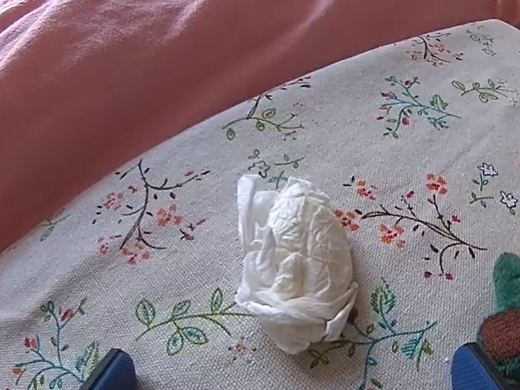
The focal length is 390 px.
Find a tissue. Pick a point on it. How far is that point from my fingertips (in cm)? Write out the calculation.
Where the fingertips would meet: pixel (296, 353), depth ≈ 12.9 cm
Tissue: pixel (299, 287), depth ≈ 11.4 cm
Forward = object depth − fingertip depth = 11.4 − 12.9 = -1.5 cm
Right of the fingertips ≈ 0.1 cm
Down from the fingertips ≈ -2.4 cm
Distance = √(forward² + right² + down²) = √((-1.5)² + 0.1² + (-2.4)²) = 2.8 cm
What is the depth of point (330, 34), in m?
0.210
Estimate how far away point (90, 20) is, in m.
0.165
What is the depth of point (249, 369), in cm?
11.2
